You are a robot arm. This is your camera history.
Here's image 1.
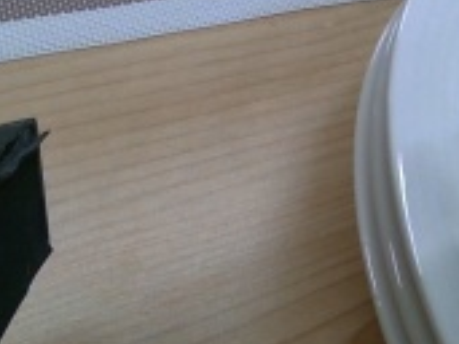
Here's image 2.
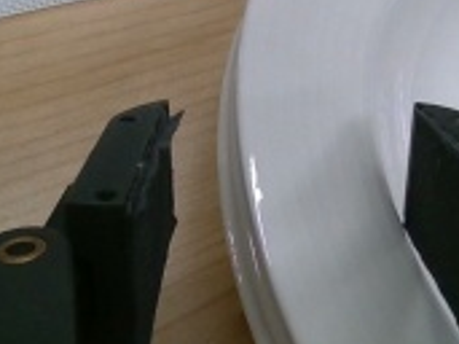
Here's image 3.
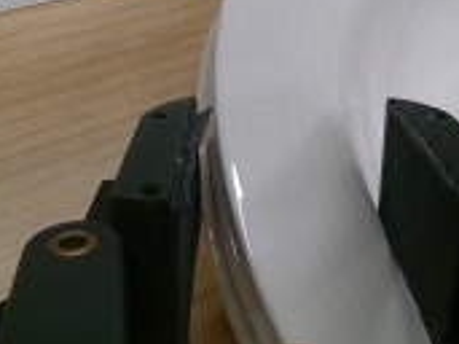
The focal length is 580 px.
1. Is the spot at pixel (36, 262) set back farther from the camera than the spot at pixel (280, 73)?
nope
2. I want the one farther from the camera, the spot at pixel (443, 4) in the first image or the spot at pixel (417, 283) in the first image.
the spot at pixel (443, 4) in the first image
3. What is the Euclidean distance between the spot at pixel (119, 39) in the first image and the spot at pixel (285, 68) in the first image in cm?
roughly 5.2 cm
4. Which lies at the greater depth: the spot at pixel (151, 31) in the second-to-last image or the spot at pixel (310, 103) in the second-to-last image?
the spot at pixel (151, 31) in the second-to-last image
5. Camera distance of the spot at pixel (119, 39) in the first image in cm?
roughly 17.4 cm
